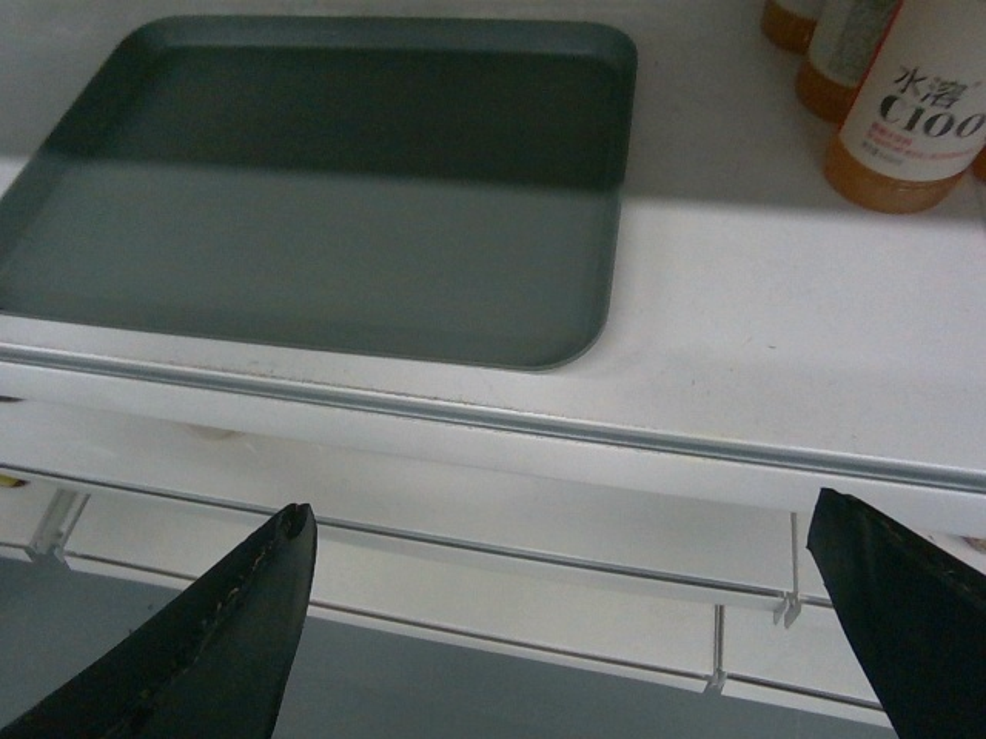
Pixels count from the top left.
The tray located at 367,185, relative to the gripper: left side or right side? Left
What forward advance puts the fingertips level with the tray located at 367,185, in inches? 10.9 in
